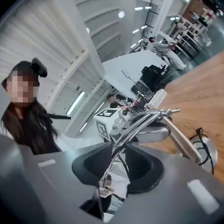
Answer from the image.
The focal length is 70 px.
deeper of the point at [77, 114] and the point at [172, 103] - the point at [77, 114]
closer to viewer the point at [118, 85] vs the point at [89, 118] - the point at [118, 85]
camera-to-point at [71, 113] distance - 11 ft
